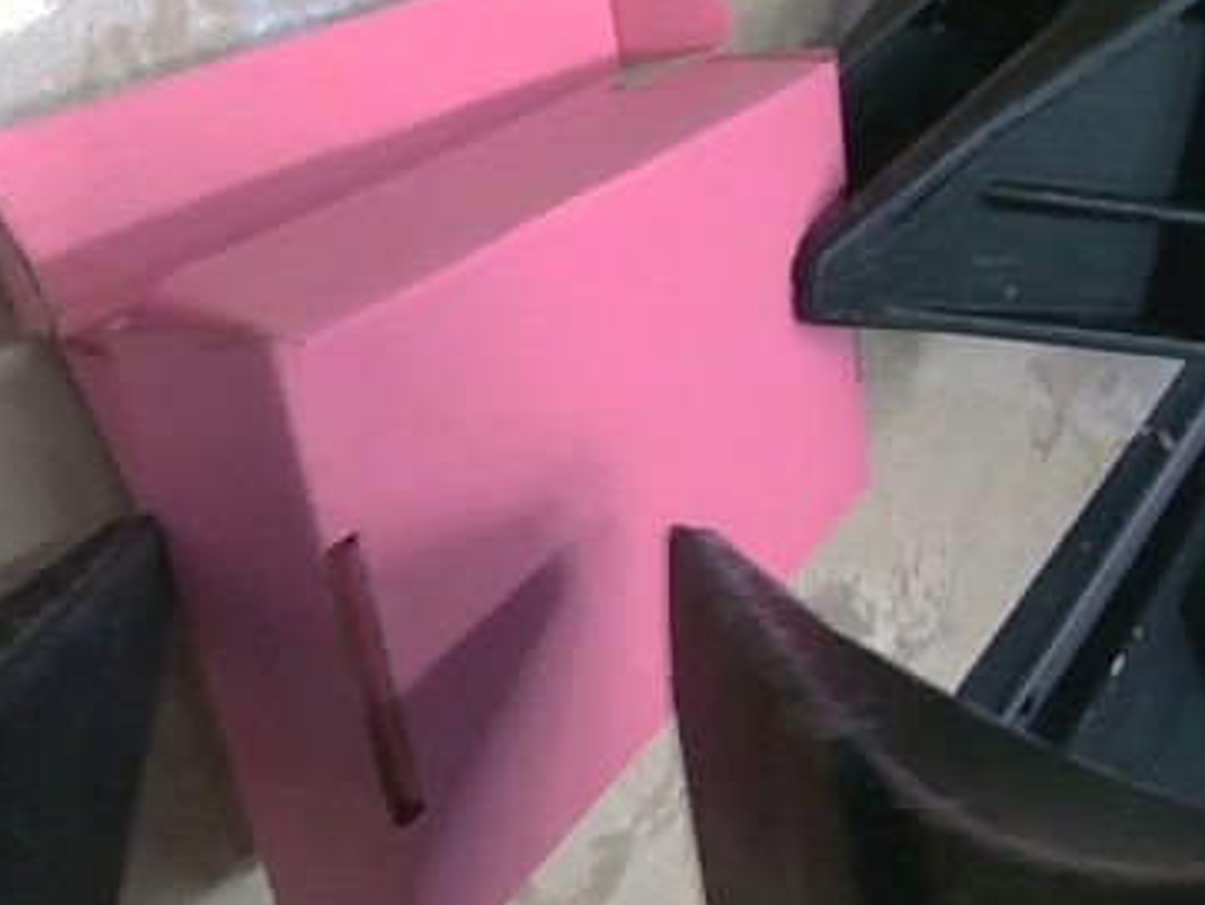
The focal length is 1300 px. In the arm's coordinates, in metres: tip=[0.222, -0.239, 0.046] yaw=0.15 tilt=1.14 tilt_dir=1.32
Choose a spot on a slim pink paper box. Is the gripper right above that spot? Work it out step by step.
Slim pink paper box: pixel (411, 294)
Where the gripper would land: (415, 554)
Offset right in the image ≈ -0.013 m
Offset up in the image ≈ 0.026 m
Image right, in the arm's axes = (cos(yaw), sin(yaw)) = (cos(0.15), sin(0.15)) = (0.989, 0.149)
Image up, in the arm's axes = (-sin(yaw), cos(yaw)) = (-0.149, 0.989)
Move = offset right × image right + offset up × image up = -0.013 × (0.989, 0.149) + 0.026 × (-0.149, 0.989) = (-0.017, 0.024) m
Target = tip + move = (0.222, -0.239) + (-0.017, 0.024) = (0.205, -0.215) m
Distance to move = √((-0.017)² + 0.024²) = 0.029 m
Lined up (within 0.02 m)? 0.029 ≥ 0.02, so no
